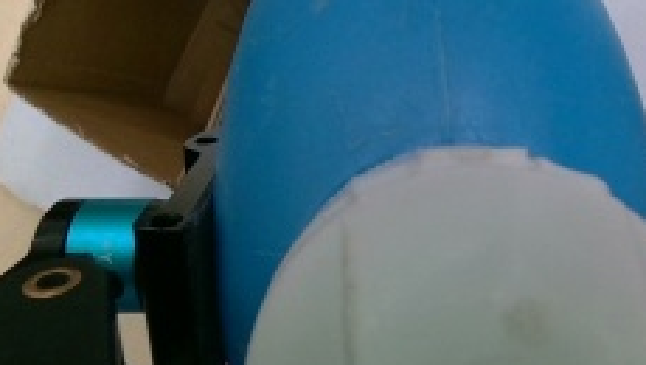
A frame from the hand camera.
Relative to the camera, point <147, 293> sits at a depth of 85 millimetres.
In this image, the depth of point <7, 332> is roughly 67 millimetres.
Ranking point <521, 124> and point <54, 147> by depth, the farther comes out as point <54, 147>.
